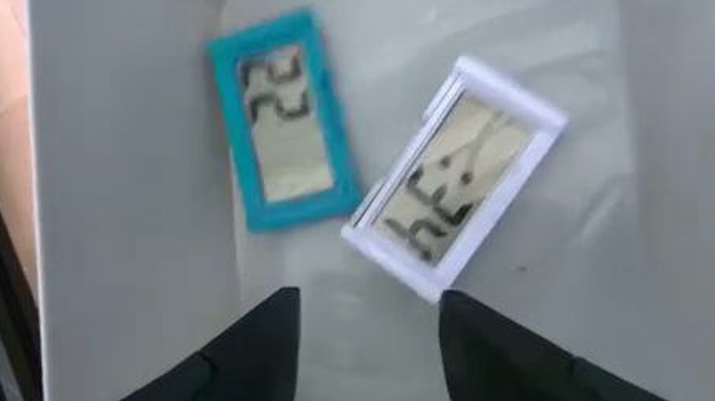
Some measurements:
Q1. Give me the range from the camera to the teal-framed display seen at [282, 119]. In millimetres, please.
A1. 160 mm

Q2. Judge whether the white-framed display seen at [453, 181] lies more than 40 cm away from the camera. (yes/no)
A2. no

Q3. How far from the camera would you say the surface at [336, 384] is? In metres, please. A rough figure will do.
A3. 0.16 m

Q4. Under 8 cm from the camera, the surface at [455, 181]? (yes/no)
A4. no

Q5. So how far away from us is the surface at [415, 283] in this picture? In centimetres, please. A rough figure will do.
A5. 15 cm

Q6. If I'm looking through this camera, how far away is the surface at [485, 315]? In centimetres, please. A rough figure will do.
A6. 9 cm

